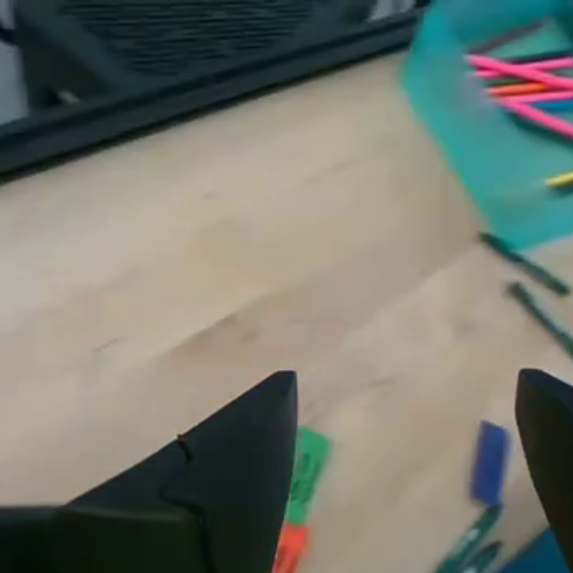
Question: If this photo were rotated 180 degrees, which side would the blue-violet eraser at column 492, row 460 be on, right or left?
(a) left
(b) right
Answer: a

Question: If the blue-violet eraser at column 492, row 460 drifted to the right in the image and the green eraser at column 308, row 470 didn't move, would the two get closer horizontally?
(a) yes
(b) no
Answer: b

